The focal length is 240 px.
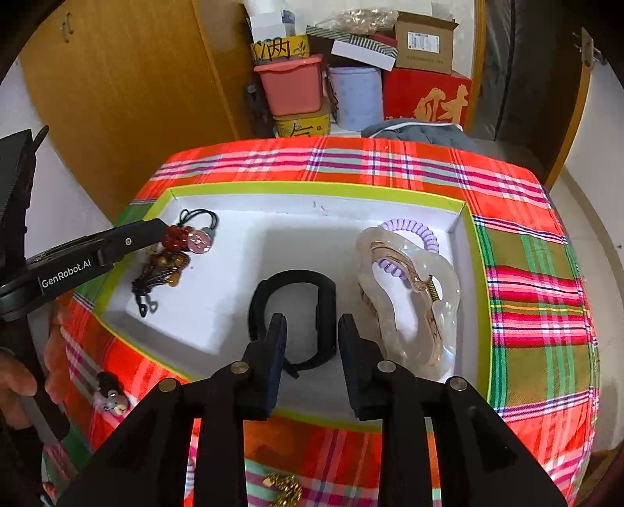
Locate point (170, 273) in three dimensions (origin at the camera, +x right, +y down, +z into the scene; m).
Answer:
(-0.119, 0.010, 0.179)

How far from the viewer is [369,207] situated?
0.585 ft

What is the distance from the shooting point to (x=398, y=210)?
0.172 m

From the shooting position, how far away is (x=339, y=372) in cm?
12.9

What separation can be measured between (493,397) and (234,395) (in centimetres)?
15.1

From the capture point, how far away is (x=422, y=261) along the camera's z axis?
12.2 cm

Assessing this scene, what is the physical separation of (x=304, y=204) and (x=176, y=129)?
1.965 ft

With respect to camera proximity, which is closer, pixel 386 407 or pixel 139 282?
pixel 386 407

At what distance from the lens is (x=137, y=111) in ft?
1.468

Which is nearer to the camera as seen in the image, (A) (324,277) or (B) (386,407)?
(B) (386,407)

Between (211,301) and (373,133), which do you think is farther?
(373,133)

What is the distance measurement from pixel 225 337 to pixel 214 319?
0.017m

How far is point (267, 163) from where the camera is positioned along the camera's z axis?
0.261 m

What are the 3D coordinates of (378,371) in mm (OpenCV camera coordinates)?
(23, 37, 73)

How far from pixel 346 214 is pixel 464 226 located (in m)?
0.093

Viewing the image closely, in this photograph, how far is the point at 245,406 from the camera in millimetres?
64

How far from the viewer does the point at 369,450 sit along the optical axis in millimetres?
102
